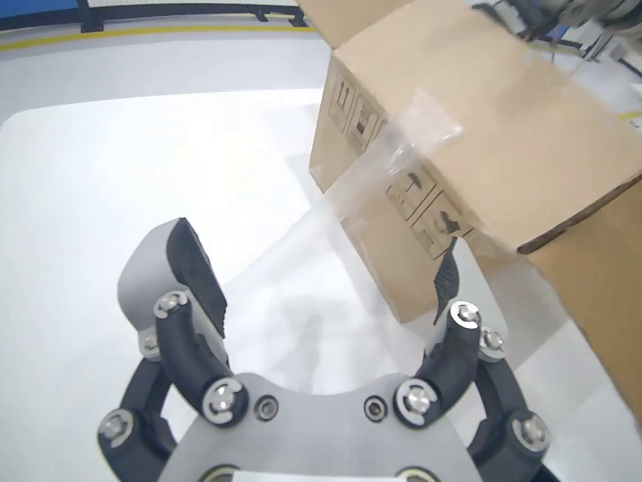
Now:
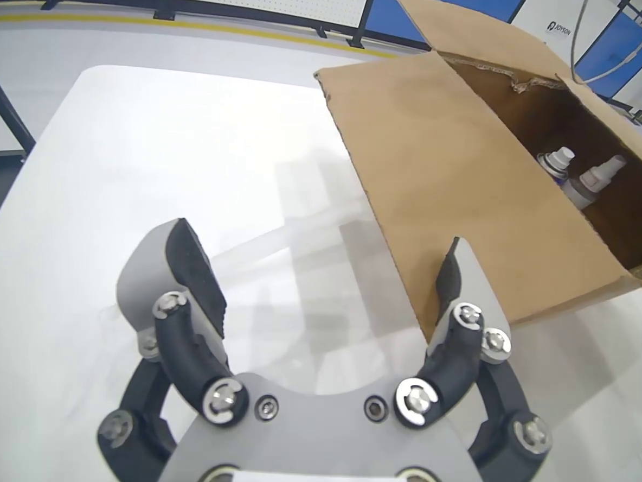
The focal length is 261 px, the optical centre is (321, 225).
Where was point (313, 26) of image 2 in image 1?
[251, 11]
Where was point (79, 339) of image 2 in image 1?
[49, 391]
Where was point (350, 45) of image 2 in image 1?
[293, 25]
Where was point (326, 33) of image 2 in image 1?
[266, 17]
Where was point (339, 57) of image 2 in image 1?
[284, 40]
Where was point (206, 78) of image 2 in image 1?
[130, 104]
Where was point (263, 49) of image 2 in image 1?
[204, 45]
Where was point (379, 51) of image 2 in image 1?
hidden
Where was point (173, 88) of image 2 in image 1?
[97, 122]
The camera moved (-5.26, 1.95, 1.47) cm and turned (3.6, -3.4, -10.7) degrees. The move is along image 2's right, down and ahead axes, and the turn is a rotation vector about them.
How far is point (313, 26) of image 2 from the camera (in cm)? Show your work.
Same point in image 1: (251, 11)
Lens distortion: too large to triangulate
Depth ≈ 205.2 cm
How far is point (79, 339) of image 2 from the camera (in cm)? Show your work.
Same point in image 1: (49, 391)
Lens distortion: too large to triangulate
Depth ≈ 18.4 cm
